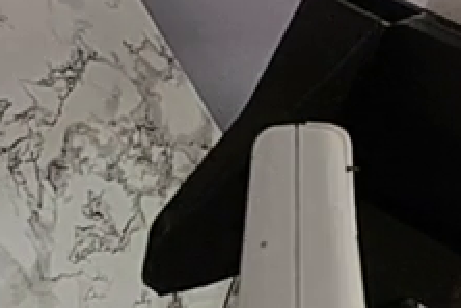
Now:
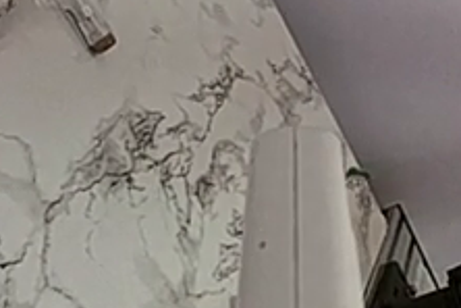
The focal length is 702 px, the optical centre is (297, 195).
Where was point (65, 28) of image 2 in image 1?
out of view
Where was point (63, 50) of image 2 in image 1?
out of view
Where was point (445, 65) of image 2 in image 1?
hidden
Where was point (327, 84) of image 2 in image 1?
[190, 61]
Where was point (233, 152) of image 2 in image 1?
[87, 134]
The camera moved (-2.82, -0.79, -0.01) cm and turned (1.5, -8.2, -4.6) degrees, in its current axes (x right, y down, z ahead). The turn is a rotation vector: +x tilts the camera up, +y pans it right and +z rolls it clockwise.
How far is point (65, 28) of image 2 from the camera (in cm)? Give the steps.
Match in image 1: out of view, so can't triangulate
Depth by eye ≈ 35.2 cm
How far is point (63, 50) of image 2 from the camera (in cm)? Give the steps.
Match in image 1: out of view, so can't triangulate
Depth by eye ≈ 34.3 cm
